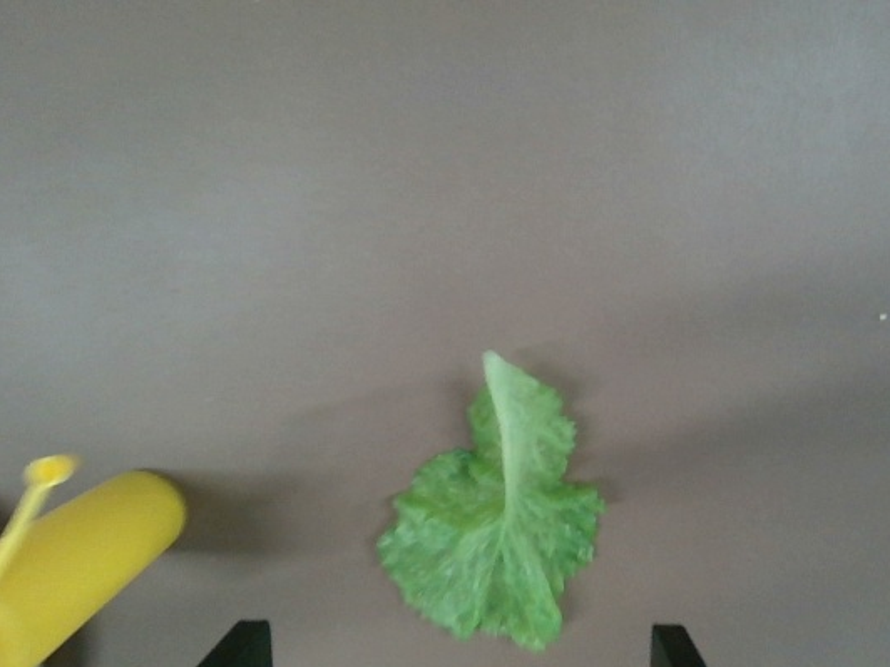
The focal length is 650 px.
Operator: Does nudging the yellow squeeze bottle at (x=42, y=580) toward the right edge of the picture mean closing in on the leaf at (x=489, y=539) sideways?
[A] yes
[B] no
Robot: A
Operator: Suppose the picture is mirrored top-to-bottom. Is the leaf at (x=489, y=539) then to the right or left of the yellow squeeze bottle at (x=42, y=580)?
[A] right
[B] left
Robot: A
